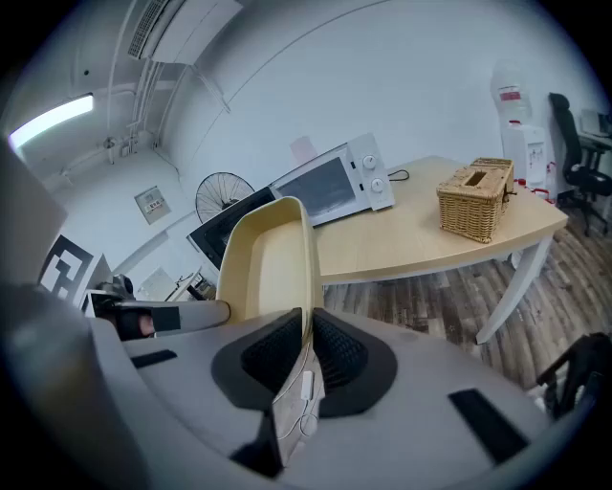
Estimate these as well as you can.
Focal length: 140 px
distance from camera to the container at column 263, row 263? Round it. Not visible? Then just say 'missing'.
19 centimeters.

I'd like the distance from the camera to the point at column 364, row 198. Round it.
50 centimeters.

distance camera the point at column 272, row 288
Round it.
17 centimeters.

